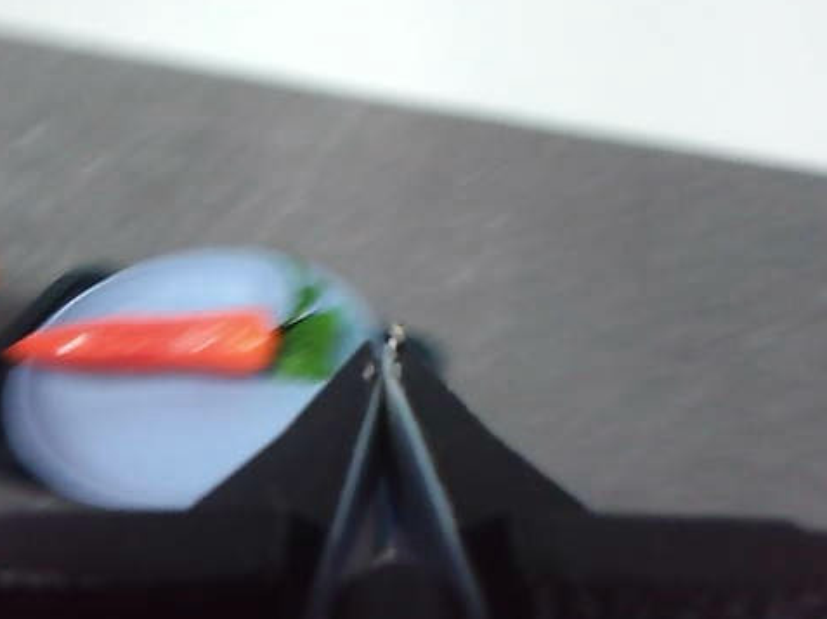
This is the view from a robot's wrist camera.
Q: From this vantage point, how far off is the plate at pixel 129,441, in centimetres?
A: 42.3 cm
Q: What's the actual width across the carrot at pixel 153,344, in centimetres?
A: 3.3 cm
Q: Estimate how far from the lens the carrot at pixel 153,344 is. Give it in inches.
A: 17.1 in
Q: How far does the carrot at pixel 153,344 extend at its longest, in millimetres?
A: 141 mm
